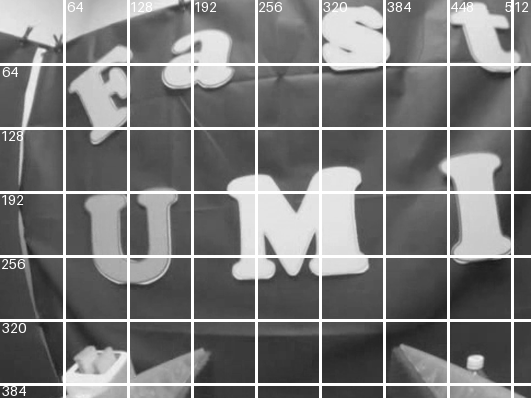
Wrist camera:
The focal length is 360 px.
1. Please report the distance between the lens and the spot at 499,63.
Maybe 791 mm.
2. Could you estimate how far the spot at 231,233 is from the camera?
About 917 mm from the camera.
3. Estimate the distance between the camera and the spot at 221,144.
It's roughly 956 mm from the lens.
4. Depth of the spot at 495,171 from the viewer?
Around 762 mm.
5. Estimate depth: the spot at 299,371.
It's roughly 810 mm from the lens.
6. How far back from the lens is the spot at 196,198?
Depth: 948 mm.
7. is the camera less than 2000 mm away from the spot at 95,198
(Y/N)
Y
